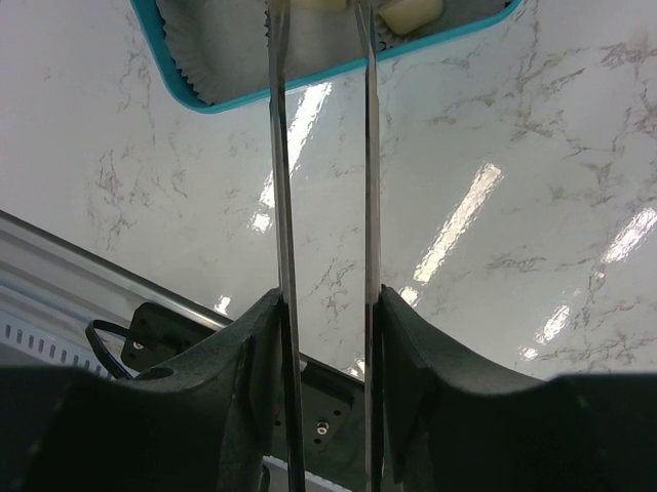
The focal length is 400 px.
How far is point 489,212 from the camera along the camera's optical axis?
0.273 metres

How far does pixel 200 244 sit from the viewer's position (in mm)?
309

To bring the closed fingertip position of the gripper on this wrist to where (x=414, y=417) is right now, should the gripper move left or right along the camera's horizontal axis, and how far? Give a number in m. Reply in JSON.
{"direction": "right", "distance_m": 0.018}

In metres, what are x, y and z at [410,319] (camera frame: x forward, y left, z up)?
(0.110, -0.021, -0.020)

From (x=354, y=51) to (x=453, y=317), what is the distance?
0.656 ft

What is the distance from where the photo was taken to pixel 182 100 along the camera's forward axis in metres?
0.211

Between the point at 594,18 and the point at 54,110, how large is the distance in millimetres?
348

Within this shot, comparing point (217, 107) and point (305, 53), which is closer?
point (217, 107)

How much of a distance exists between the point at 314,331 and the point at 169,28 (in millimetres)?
231

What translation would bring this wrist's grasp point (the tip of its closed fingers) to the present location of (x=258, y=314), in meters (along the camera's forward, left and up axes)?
(-0.035, 0.020, 0.000)

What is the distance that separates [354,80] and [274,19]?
5.8 centimetres

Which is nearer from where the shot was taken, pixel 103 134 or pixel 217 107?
pixel 217 107

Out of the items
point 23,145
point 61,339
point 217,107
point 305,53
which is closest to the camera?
point 217,107

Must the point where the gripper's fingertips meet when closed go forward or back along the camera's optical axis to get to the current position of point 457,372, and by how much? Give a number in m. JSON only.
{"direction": "back", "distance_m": 0.075}

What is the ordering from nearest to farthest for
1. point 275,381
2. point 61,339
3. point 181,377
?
1. point 181,377
2. point 275,381
3. point 61,339

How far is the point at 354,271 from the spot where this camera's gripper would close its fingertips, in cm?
15.4

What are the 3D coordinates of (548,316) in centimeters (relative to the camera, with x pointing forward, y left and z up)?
(29.8, -16.0, -5.1)

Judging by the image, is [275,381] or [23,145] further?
[23,145]

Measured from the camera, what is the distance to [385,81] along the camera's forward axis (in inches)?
9.77

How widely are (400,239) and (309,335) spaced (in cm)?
11.2

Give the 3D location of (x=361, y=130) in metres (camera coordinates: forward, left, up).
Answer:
(0.261, -0.018, 0.076)

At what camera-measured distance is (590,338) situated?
0.990ft

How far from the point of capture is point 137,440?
4.5 cm

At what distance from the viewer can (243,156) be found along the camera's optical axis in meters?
0.278

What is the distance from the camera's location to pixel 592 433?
31mm

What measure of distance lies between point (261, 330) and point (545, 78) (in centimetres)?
23.2

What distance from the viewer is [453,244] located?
11.22 inches
